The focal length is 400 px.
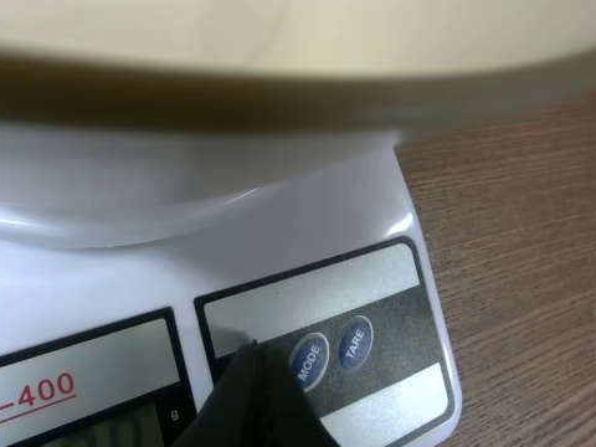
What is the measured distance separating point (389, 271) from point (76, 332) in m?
0.082

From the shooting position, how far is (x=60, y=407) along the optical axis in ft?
0.251

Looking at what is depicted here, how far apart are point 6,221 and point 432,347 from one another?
114mm

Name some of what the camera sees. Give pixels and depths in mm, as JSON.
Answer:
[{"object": "MODE button", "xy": [307, 358], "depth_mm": 103}, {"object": "TARE button", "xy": [355, 342], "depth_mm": 110}]

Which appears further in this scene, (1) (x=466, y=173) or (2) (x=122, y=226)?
(1) (x=466, y=173)

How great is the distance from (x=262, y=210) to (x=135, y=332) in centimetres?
4.2

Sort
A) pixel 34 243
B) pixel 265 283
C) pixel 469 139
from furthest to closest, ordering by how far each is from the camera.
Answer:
pixel 469 139 > pixel 265 283 > pixel 34 243

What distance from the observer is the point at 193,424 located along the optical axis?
59 millimetres

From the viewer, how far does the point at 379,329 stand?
11.4 cm

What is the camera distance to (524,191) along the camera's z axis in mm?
183

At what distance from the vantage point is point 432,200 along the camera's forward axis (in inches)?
6.27

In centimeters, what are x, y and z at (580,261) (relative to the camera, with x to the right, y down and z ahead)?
(12.3, 1.7, 18.6)

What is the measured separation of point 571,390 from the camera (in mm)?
164

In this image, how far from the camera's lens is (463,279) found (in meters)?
0.156

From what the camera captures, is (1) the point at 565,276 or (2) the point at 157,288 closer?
(2) the point at 157,288

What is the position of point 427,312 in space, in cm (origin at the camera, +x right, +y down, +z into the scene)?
(3.8, 2.6, 12.2)

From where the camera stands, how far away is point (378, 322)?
0.374 feet

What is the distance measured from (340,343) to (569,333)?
11.8 cm
